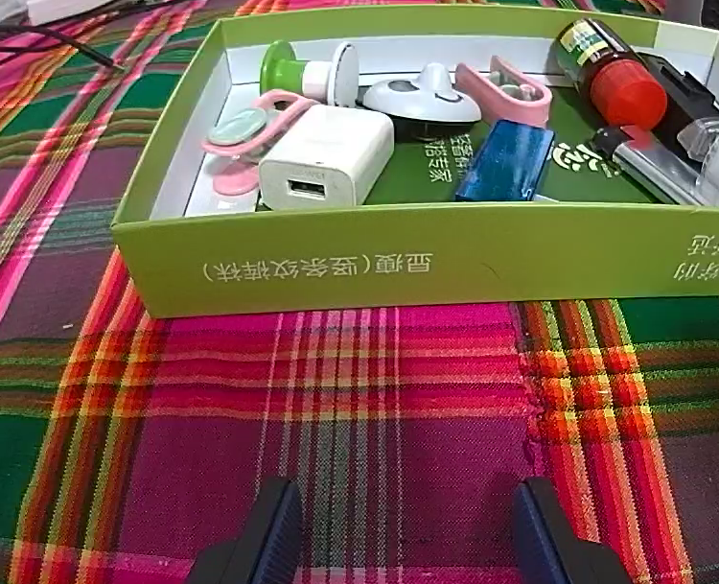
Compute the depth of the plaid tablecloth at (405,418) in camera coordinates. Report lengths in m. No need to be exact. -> 0.14
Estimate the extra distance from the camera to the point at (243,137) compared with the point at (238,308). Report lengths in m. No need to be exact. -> 0.03
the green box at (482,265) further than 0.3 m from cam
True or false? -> False.
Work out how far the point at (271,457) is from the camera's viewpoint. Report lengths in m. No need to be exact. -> 0.13
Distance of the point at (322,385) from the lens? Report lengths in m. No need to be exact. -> 0.15
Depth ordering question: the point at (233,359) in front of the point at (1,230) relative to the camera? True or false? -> True.
